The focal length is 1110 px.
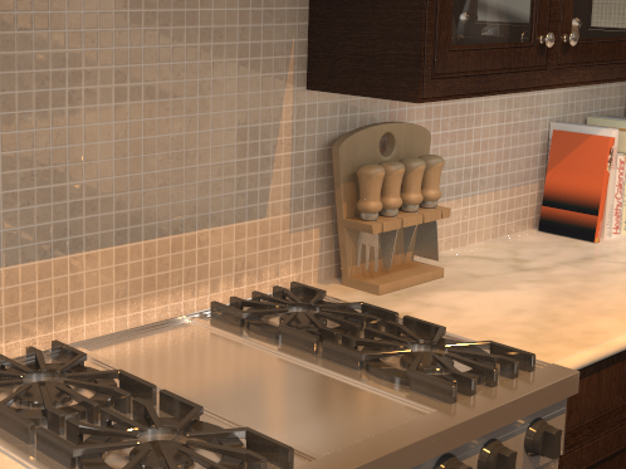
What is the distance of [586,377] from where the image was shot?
6.99 ft

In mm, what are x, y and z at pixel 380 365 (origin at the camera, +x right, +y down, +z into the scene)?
(113, 221, 1923)

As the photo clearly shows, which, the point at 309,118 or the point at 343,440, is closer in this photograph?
the point at 343,440

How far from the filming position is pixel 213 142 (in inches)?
84.8

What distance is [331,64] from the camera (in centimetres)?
226

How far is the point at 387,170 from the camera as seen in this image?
93.5 inches

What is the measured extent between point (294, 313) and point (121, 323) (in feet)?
1.08

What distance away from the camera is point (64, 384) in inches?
70.4

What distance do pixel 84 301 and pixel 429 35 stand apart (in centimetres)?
81

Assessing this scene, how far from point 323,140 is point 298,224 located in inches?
7.4

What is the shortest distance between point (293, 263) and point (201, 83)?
48cm

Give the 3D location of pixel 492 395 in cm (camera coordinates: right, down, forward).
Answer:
(28, 26, 183)

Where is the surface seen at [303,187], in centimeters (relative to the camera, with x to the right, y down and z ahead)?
(-2, -10, 236)

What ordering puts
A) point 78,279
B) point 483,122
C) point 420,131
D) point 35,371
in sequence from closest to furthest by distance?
point 35,371 < point 78,279 < point 420,131 < point 483,122

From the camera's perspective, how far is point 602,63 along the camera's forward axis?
8.46 feet

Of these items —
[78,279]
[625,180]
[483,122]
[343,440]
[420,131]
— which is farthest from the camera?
[625,180]

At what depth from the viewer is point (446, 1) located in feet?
6.96

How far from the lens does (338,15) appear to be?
7.30ft

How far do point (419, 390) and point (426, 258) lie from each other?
738 millimetres

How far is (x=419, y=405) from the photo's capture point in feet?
5.86

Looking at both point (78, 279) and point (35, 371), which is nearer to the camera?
point (35, 371)

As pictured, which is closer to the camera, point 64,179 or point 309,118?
point 64,179

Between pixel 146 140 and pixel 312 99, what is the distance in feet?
1.46
